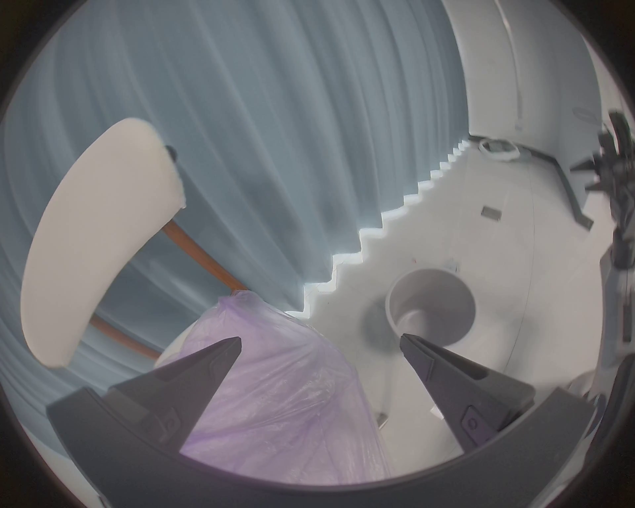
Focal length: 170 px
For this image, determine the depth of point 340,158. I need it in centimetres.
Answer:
52.2
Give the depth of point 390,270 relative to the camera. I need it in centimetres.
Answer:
72.5
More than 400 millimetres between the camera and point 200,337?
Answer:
No
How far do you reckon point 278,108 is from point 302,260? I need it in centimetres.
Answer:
53.1
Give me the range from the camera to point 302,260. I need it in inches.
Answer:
26.7
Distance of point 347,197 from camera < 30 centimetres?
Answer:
No
